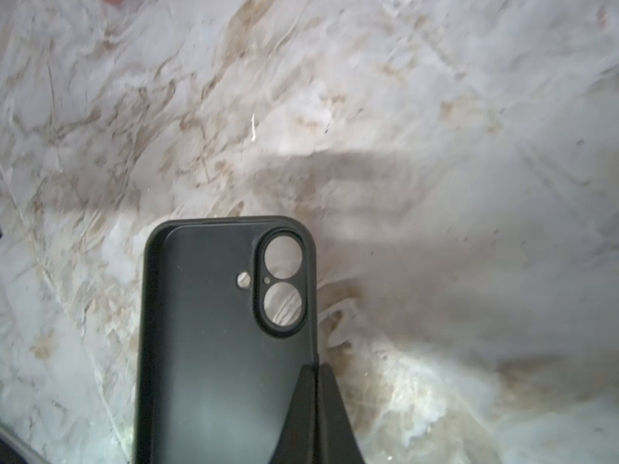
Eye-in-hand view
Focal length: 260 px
From where the picture was taken, point <474, 144> is about 12.3 cm away.
Straight-line distance, point <338, 324> to point <341, 387>: 3.3 cm.
The estimated distance from point <140, 386> to point <474, 144> is 18.0 cm.
The estimated depth of point <257, 191> from the camera is 17.5 cm.
In camera coordinates, point <341, 387> has a depth of 14.8 cm.
Of the pair point <338, 324> and point <457, 242>, the one farther out is point <338, 324>.
